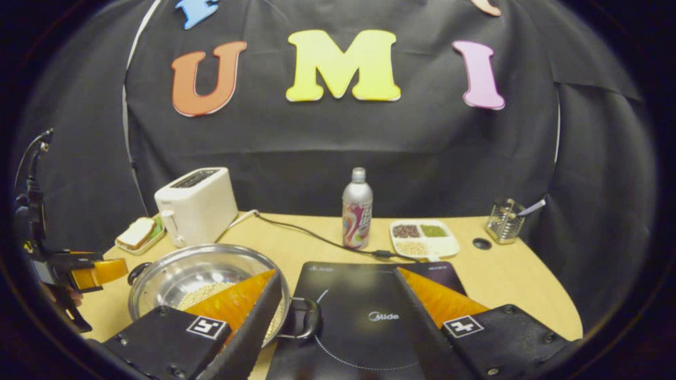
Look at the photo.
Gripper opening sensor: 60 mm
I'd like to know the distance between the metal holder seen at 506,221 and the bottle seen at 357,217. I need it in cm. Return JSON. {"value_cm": 38.6}
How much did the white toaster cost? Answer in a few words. I can't tell from the photo.
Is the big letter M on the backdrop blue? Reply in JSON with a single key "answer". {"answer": "no"}
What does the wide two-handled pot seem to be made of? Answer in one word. Metal
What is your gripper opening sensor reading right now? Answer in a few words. 60 mm
